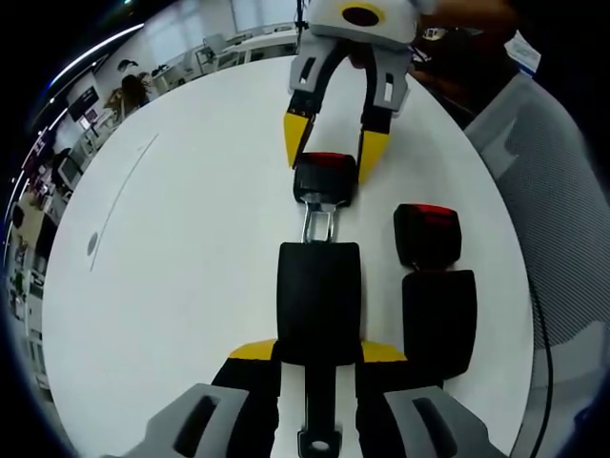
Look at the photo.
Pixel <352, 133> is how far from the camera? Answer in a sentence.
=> Looking through the camera, pixel <352, 133> is about 21.2 cm away.
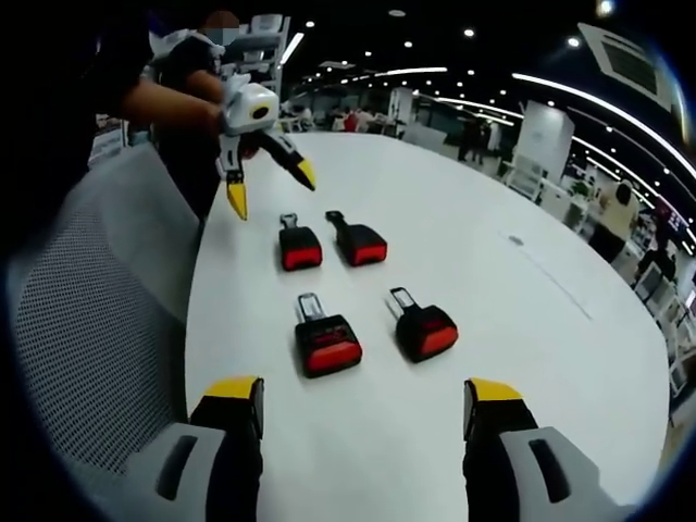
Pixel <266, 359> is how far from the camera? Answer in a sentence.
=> Looking through the camera, pixel <266, 359> is about 19.0 cm away.
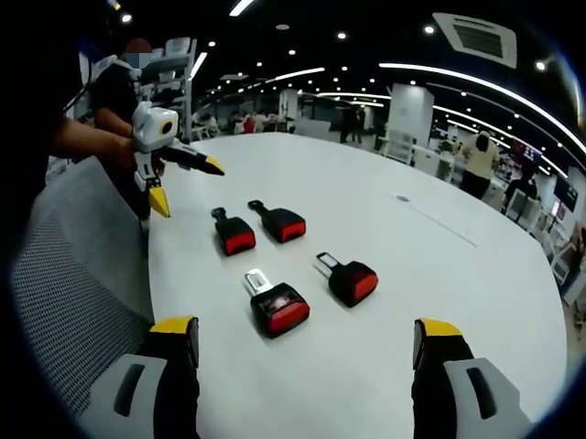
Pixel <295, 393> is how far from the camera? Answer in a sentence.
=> Looking through the camera, pixel <295, 393> is about 12.7 cm away.
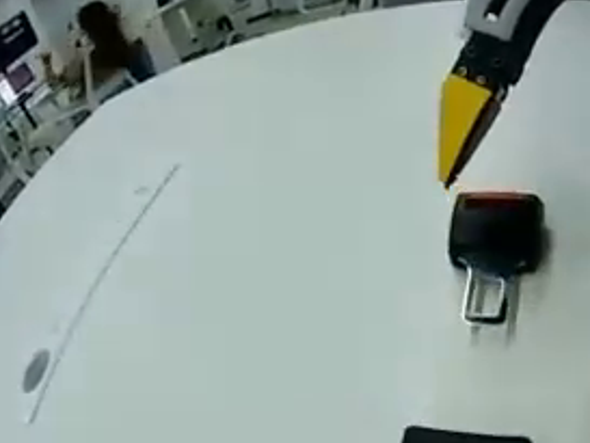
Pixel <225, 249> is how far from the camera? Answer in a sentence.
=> Looking through the camera, pixel <225, 249> is about 32.7 cm away.
